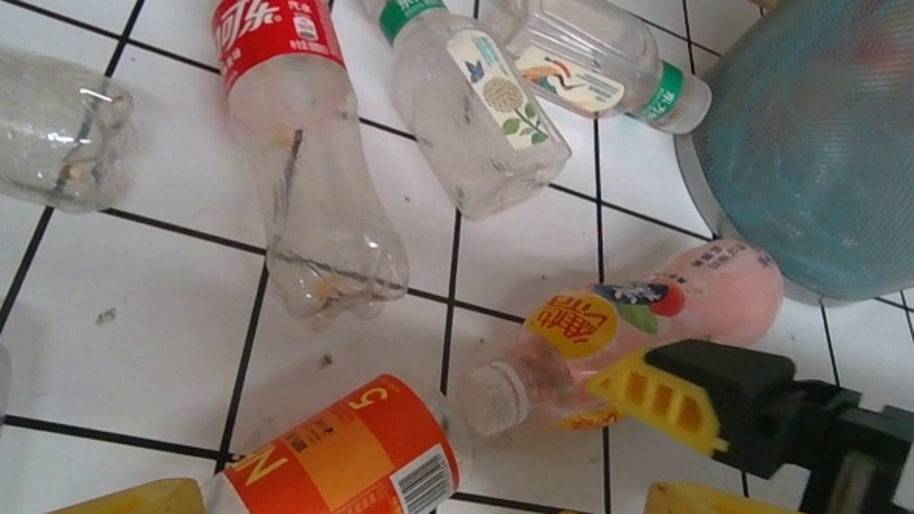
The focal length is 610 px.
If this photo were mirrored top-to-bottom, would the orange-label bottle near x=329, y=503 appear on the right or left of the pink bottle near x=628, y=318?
left
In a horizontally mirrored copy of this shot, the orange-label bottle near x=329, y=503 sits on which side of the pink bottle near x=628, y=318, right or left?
right
